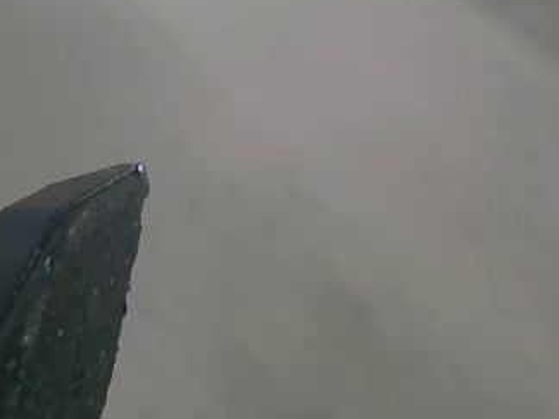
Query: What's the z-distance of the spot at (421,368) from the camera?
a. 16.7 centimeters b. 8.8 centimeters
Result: a.
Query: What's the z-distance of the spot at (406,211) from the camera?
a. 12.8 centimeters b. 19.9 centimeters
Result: b.
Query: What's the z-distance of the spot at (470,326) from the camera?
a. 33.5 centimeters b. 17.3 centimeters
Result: b.
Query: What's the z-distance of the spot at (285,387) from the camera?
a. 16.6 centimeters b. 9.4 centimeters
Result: a.
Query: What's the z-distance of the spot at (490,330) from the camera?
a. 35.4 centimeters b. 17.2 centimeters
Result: b.
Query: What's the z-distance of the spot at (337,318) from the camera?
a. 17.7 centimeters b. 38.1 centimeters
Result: a.
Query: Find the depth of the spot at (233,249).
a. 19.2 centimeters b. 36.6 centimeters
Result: a.
